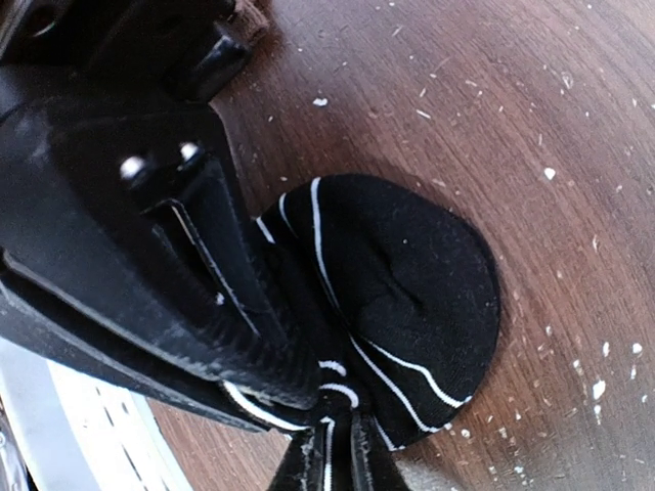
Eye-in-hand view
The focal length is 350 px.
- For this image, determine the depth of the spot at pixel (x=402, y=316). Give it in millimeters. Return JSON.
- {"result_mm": 88}
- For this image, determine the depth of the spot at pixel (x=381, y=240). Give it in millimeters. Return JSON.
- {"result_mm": 91}
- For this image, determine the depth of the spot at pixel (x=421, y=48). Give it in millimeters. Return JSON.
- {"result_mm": 92}
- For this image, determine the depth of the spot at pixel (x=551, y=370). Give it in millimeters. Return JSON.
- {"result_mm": 77}
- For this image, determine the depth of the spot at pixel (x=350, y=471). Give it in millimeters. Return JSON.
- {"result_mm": 65}
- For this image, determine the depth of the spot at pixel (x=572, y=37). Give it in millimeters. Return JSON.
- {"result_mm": 72}
